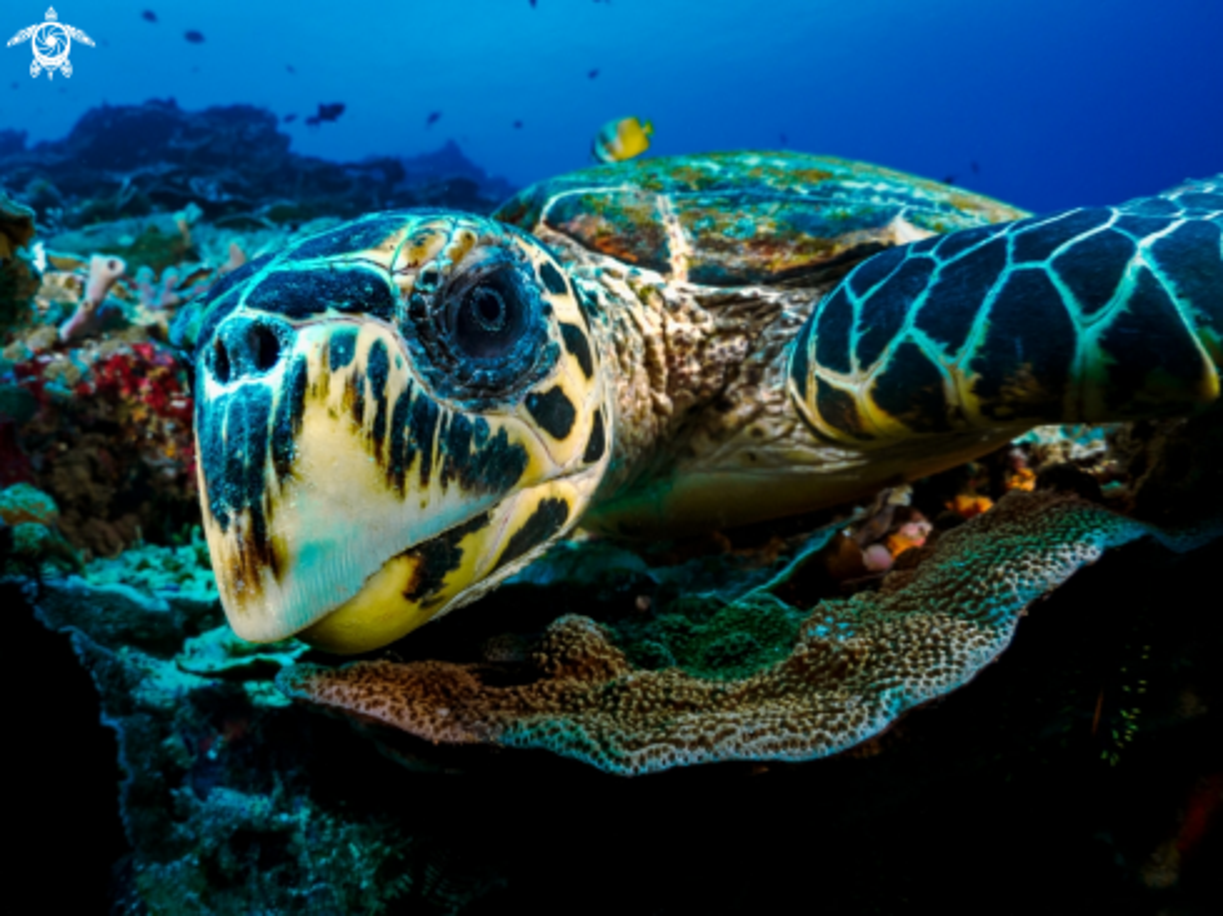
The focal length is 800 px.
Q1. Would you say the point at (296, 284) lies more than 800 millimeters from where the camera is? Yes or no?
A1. No

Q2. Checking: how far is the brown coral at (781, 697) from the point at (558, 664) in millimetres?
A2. 109 millimeters

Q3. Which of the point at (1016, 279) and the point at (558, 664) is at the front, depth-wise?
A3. The point at (558, 664)

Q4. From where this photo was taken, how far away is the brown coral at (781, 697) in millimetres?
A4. 343 millimeters

